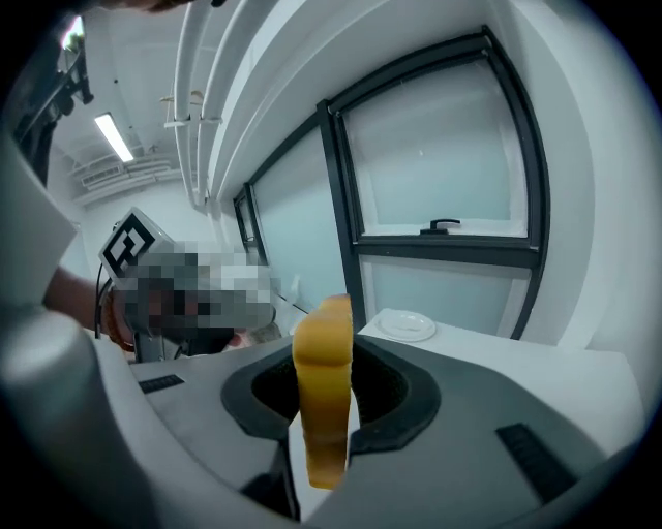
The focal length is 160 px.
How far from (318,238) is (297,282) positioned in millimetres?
700

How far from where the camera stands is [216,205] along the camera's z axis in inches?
107.69

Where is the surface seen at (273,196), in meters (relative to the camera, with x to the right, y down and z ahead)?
(-0.622, -0.699, 1.530)

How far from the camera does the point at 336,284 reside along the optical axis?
1.22m

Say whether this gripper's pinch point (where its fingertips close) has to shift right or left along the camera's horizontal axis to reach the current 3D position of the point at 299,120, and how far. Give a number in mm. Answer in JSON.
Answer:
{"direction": "left", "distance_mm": 210}

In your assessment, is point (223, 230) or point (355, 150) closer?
point (355, 150)

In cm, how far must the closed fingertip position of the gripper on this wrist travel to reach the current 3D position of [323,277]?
121.8

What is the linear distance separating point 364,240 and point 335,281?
19.50 inches

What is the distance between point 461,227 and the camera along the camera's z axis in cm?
51.9

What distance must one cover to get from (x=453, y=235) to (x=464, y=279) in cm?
20.9

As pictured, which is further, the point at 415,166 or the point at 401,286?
the point at 401,286

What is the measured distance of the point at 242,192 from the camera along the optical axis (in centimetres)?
209.7

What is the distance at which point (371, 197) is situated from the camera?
780 millimetres

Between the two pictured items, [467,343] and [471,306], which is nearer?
[467,343]

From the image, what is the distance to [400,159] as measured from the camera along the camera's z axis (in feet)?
1.98

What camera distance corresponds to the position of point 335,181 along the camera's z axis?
78.6 cm

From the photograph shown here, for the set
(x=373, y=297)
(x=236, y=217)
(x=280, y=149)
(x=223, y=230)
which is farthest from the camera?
(x=223, y=230)

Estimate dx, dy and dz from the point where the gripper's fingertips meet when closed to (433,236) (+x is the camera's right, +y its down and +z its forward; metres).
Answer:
(0.435, -0.165, 0.480)

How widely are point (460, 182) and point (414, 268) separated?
17.38 inches

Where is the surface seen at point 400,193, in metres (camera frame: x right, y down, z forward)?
(0.321, -0.324, 0.665)

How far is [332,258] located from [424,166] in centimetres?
82.2

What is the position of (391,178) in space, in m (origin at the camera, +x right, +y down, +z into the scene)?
(0.283, -0.403, 0.667)

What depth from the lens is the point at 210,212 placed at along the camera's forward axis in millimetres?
2709

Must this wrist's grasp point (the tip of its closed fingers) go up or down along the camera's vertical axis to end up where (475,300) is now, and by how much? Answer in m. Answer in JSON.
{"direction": "down", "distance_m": 0.116}

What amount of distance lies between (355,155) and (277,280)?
183.3cm

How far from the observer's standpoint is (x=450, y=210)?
20.98 inches

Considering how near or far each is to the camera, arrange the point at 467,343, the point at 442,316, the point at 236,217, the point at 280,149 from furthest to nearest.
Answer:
1. the point at 236,217
2. the point at 280,149
3. the point at 442,316
4. the point at 467,343
